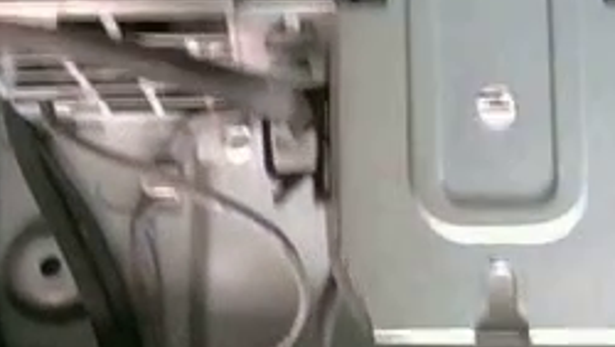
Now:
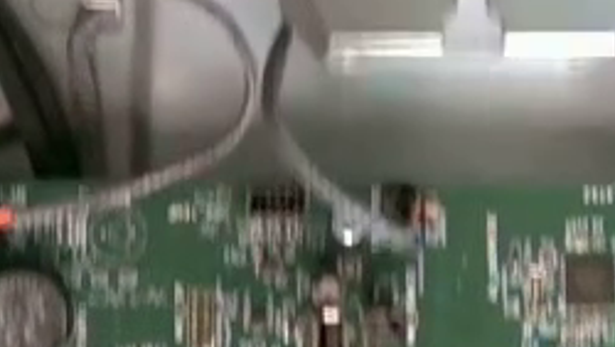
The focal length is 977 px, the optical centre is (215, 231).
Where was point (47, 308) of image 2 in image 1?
out of view
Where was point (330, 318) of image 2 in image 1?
out of view
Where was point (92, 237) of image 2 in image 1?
out of view
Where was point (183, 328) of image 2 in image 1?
out of view
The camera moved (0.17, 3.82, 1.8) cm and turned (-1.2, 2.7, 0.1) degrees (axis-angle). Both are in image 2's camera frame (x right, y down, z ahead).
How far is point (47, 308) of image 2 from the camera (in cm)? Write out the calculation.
In image 1: out of view, so can't triangulate
Depth by eye ≈ 20.6 cm
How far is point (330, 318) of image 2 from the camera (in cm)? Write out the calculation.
In image 1: out of view, so can't triangulate
Depth by eye ≈ 19.8 cm
